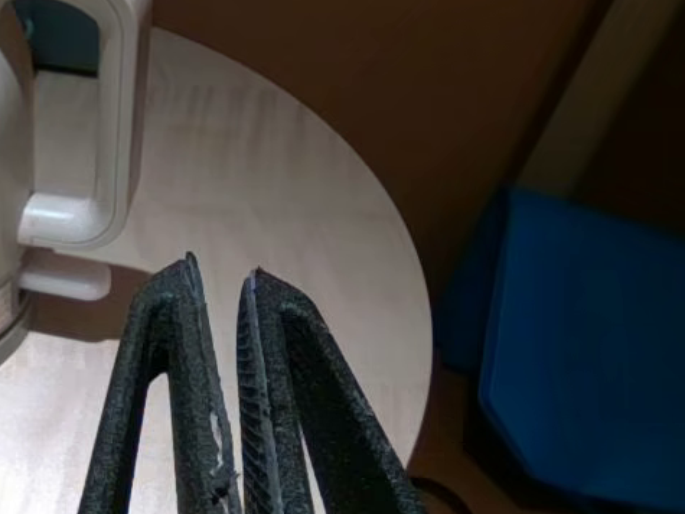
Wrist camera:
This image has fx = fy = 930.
Prompt: Give an estimate of the distance between the spot at (58, 308) and the spot at (555, 130). (in metres)
Response: 0.539 metres

Prompt: Looking at this photo, what's the depth of the spot at (58, 308) (metres)?
Response: 0.432 metres

Prompt: Depth estimate for the spot at (555, 130), please. (in metres)
Response: 0.853 metres

Prompt: Would you say the spot at (570, 204) is behind the spot at (241, 233), depth-wise, from the camera's view?
Response: yes

Prompt: Is the spot at (42, 469) or the spot at (668, 160) the nearer one?
Response: the spot at (42, 469)

Prompt: the depth at the spot at (12, 381) (metres)?
Response: 0.392 metres

Prompt: dist the spot at (42, 469) to the spot at (570, 204) (metres)?
Response: 0.587 metres

